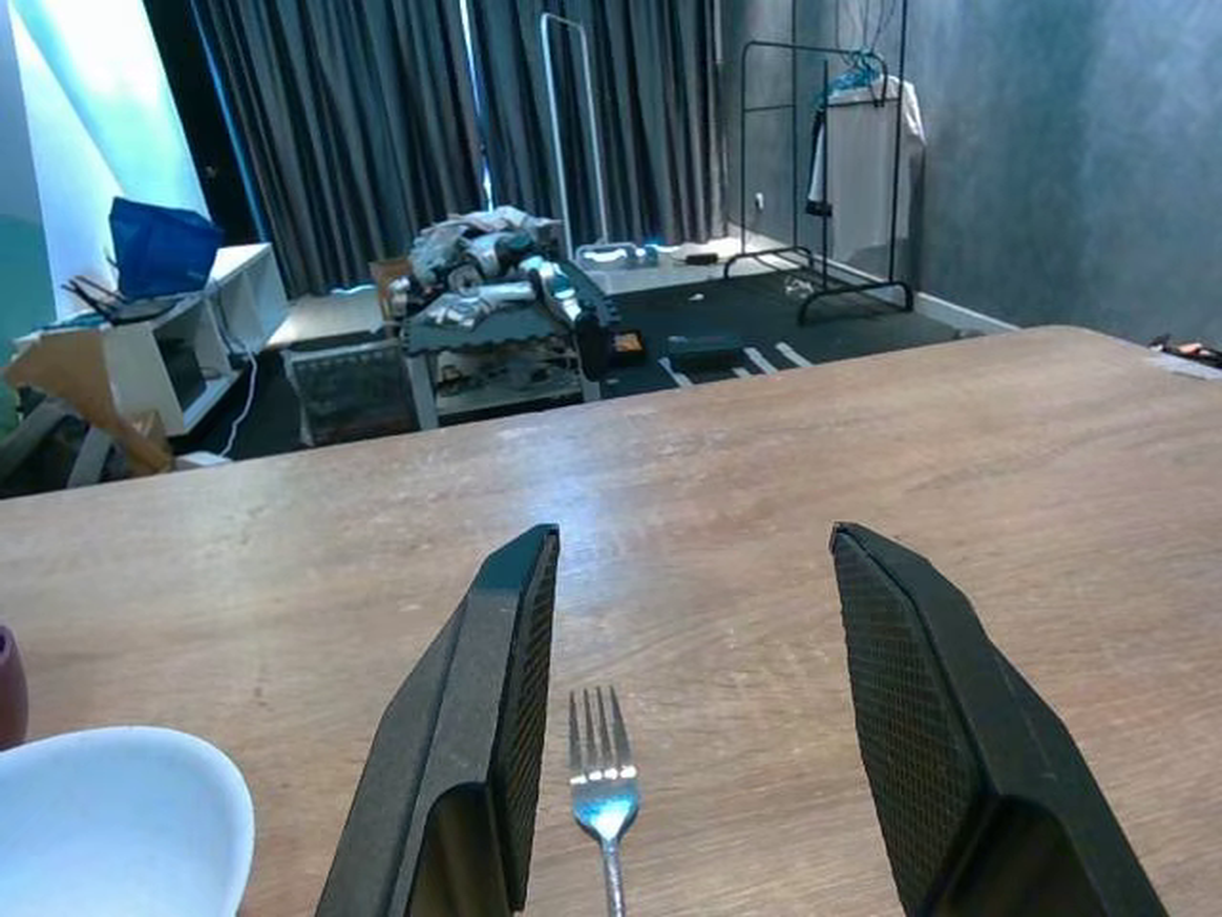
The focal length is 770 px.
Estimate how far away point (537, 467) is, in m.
0.554
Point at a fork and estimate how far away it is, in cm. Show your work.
Position in the image: (600, 765)
Edges: (574, 805), (638, 798)
Size in pixels = √((638 - 574)² + (805 - 798)²) = 64 px
Actual size ≈ 2.1 cm
Depth = focal length × actual size / size in pixels = 770 × 2.1 / 64 = 25.3 cm
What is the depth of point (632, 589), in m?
0.396
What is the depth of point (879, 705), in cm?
8.8
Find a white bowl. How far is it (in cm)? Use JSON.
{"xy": [128, 820], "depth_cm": 24.3}
